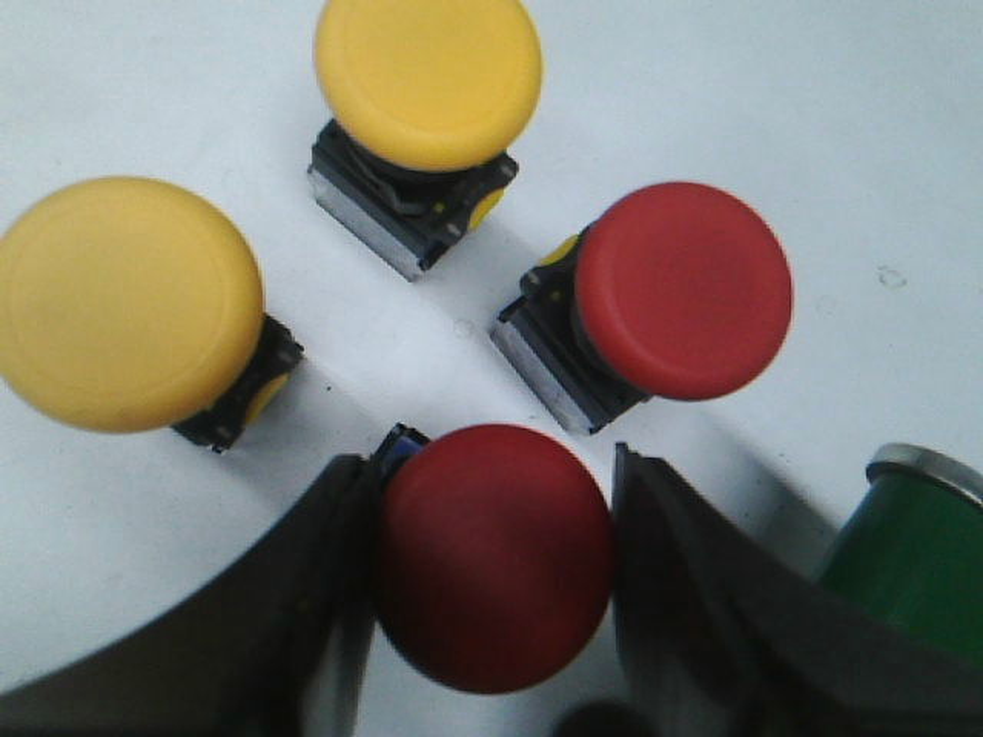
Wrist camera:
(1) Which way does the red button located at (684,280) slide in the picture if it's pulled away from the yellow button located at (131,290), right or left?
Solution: Right.
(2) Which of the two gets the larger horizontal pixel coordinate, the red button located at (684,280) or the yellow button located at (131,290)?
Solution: The red button.
